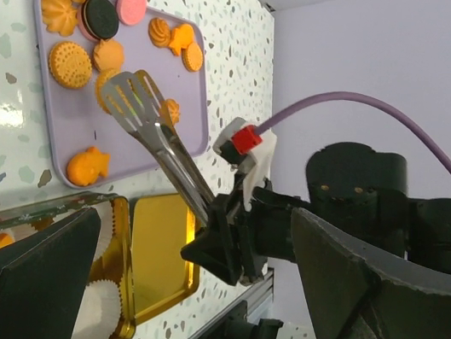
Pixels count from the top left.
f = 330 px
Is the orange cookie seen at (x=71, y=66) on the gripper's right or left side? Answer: left
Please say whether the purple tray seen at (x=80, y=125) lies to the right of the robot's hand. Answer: no
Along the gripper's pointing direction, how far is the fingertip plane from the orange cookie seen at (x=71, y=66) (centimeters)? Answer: 22.2
